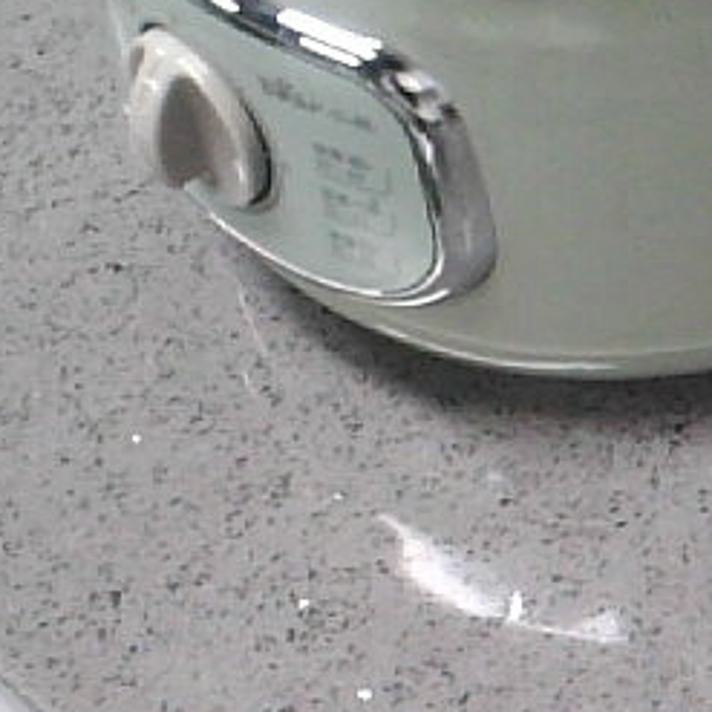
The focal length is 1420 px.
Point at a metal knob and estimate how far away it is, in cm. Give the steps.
Location: (191, 125)
Edges: (130, 69), (258, 198)
Span in the image = √((258 - 130)² + (198 - 69)²) = 182 px
Real span ≈ 3.8 cm
Depth = focal length · real span / span in the image = 1420 · 3.8 / 182 = 29.6 cm
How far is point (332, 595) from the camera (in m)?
0.334
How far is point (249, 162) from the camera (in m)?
0.283
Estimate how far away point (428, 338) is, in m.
0.324
